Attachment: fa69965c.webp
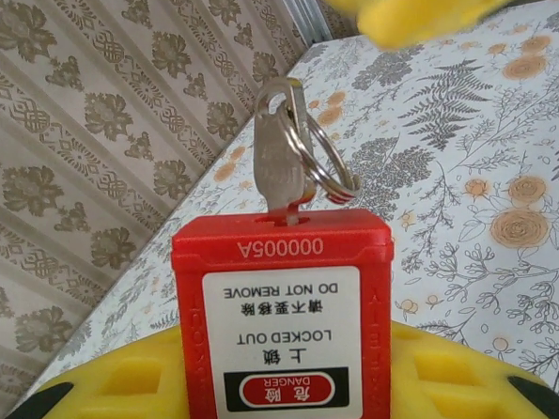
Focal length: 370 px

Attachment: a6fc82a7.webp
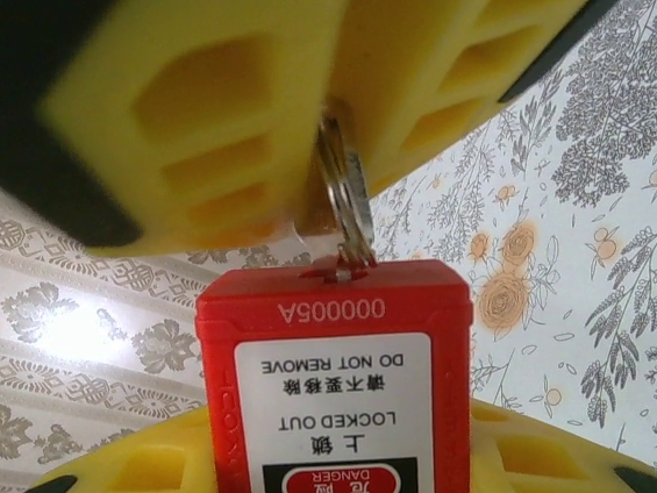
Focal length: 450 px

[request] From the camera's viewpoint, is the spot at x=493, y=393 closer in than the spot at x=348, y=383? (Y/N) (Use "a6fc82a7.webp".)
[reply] N.
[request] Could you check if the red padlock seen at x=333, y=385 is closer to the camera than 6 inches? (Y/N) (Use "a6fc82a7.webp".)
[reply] Y.
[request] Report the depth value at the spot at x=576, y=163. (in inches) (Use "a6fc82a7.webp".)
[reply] The spot at x=576, y=163 sits about 11.8 inches away.
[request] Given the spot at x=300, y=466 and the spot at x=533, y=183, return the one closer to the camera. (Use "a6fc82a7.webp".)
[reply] It's the spot at x=300, y=466.
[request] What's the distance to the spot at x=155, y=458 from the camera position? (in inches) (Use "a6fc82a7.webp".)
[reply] It's about 2.8 inches away.
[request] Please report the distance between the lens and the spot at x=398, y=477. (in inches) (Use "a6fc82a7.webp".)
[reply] That's 2.5 inches.
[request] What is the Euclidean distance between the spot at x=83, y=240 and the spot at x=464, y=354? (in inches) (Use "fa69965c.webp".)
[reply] It's about 21.9 inches.
